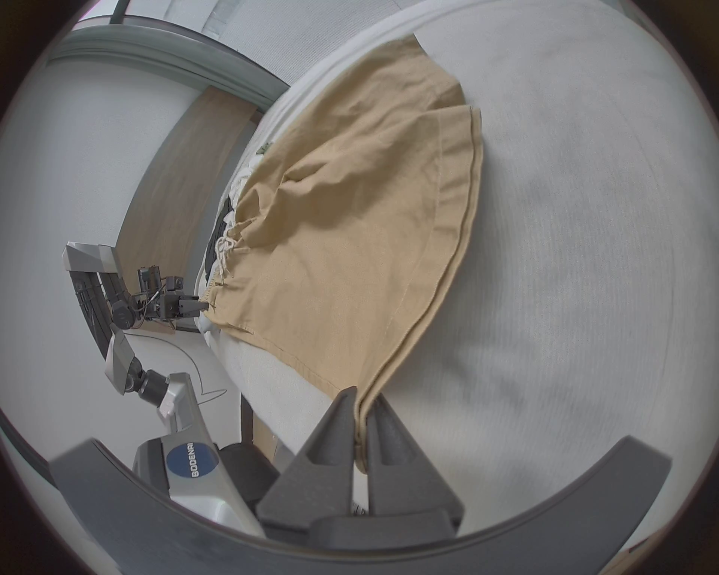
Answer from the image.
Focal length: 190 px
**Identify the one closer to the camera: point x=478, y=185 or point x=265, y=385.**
Point x=478, y=185

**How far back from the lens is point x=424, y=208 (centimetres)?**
Roughly 11.9 centimetres

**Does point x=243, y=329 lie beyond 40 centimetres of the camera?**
No

